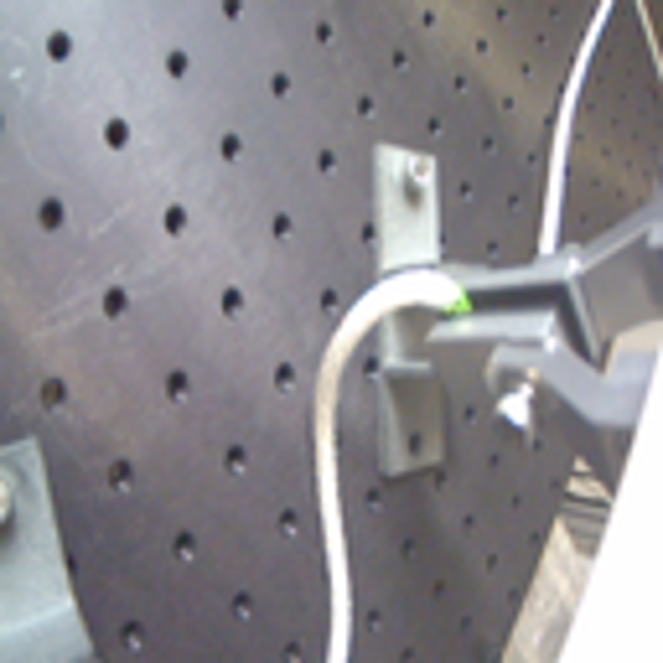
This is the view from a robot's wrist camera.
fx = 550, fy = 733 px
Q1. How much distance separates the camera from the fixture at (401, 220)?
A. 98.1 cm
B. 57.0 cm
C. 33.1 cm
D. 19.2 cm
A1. D. 19.2 cm

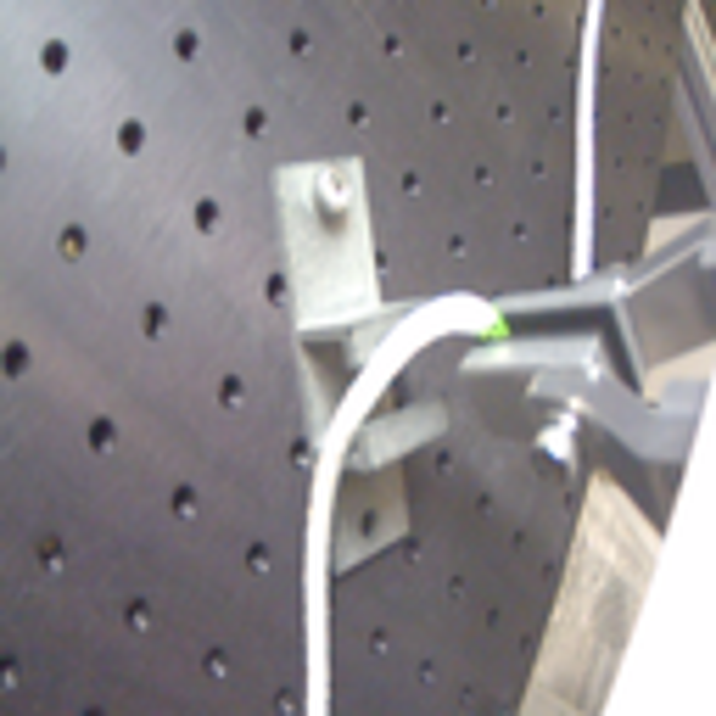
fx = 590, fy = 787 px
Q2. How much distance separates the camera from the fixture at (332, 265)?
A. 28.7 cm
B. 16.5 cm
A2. B. 16.5 cm

